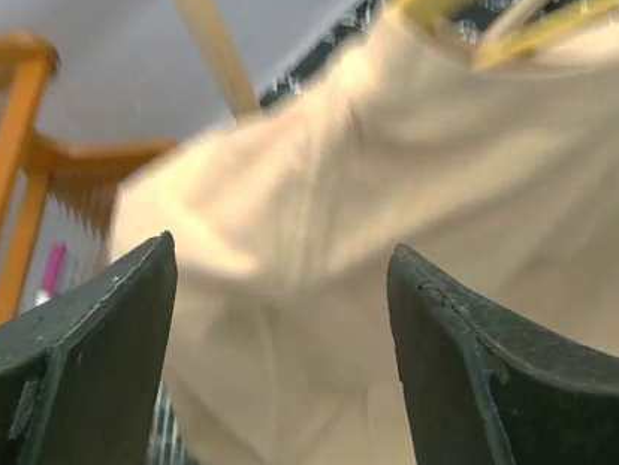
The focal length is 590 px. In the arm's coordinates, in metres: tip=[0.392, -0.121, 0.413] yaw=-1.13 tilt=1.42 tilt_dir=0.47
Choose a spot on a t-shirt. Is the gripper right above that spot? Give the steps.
T-shirt: at (586, 181)
Spot straight below the gripper: (376, 436)
Offset right in the picture ≈ 0.115 m
Offset up in the picture ≈ 0.074 m
Picture right, in the arm's axes = (cos(yaw), sin(yaw)) = (cos(-1.13), sin(-1.13)) = (0.427, -0.904)
Picture up, in the arm's axes = (-sin(yaw), cos(yaw)) = (0.904, 0.427)
Move = offset right * picture right + offset up * picture up = 0.115 * (0.427, -0.904) + 0.074 * (0.904, 0.427) = (0.116, -0.072) m
Goal = tip + move = (0.392, -0.121) + (0.116, -0.072) = (0.508, -0.193) m
Length of the move = sqrt(0.116^2 + (-0.072)^2) = 0.137 m
Lined up (within 0.02 m)? 0.137 >= 0.02, so no
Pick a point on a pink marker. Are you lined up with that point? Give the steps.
Pink marker: at (54, 259)
Spot straight below the gripper: (376, 436)
Offset right in the picture ≈ -0.236 m
Offset up in the picture ≈ 0.125 m
Picture right, in the arm's axes = (cos(yaw), sin(yaw)) = (cos(-1.13), sin(-1.13)) = (0.427, -0.904)
Picture up, in the arm's axes = (-sin(yaw), cos(yaw)) = (0.904, 0.427)
Move = offset right * picture right + offset up * picture up = -0.236 * (0.427, -0.904) + 0.125 * (0.904, 0.427) = (0.012, 0.267) m
Goal = tip + move = (0.392, -0.121) + (0.012, 0.267) = (0.404, 0.146) m
Length of the move = sqrt(0.012^2 + 0.267^2) = 0.267 m
Lined up (within 0.02 m)? 0.267 >= 0.02, so no
